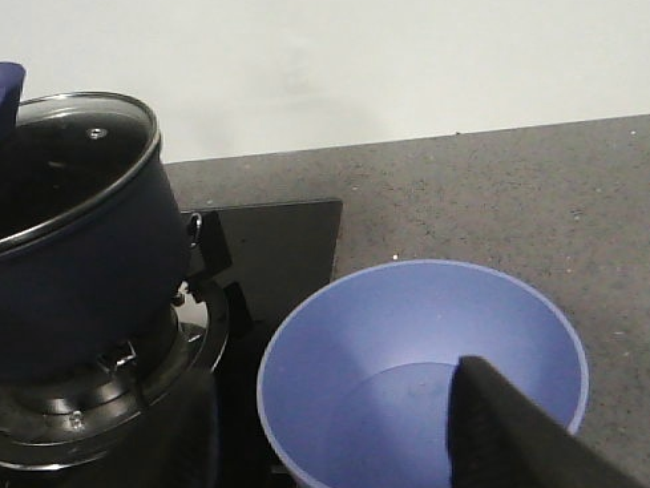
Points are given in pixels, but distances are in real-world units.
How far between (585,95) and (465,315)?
1.130 ft

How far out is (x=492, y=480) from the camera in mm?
93

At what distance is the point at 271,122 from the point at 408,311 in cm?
31.6

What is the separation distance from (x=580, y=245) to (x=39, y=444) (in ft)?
1.222

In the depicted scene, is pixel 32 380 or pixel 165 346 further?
pixel 165 346

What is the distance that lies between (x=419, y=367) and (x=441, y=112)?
0.317 metres

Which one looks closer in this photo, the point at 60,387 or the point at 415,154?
the point at 60,387

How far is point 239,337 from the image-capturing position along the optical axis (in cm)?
44.0

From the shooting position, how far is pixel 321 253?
0.500m

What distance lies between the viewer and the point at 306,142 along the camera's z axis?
642mm

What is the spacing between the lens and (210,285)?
0.474m

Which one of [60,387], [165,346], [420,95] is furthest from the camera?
[420,95]

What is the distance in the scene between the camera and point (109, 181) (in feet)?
1.098

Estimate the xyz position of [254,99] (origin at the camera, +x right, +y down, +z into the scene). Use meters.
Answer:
(-0.067, -0.137, 0.614)

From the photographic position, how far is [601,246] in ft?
1.490

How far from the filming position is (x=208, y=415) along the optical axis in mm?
105

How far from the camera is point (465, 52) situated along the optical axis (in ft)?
1.908

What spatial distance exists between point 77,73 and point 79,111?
0.716ft

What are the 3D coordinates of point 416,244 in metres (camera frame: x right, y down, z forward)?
(0.070, 0.000, 0.495)

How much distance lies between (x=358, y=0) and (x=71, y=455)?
41.2 cm

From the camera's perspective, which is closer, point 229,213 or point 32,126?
point 32,126

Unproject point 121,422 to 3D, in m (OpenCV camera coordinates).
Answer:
(-0.119, 0.104, 0.387)

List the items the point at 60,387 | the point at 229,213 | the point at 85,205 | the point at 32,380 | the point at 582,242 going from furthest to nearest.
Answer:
1. the point at 229,213
2. the point at 582,242
3. the point at 60,387
4. the point at 32,380
5. the point at 85,205
